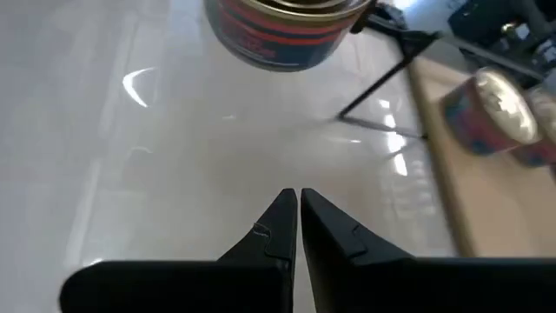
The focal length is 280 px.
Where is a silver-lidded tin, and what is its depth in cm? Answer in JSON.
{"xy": [491, 121], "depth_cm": 25.4}
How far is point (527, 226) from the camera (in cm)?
28.1
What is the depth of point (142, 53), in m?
0.34
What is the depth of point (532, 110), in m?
0.30
